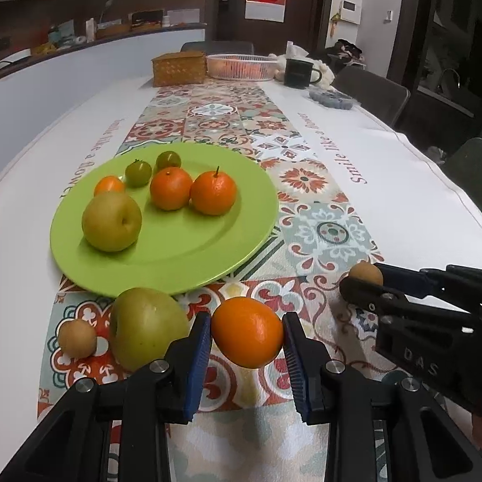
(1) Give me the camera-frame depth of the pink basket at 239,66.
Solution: Roughly 63.9 cm.
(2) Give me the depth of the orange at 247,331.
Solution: Roughly 10.3 cm.
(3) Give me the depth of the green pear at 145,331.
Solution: Roughly 11.5 cm.
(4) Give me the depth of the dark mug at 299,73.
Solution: Roughly 63.0 cm.
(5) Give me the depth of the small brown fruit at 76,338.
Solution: Roughly 12.8 cm.
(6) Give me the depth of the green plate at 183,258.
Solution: Roughly 18.7 cm.
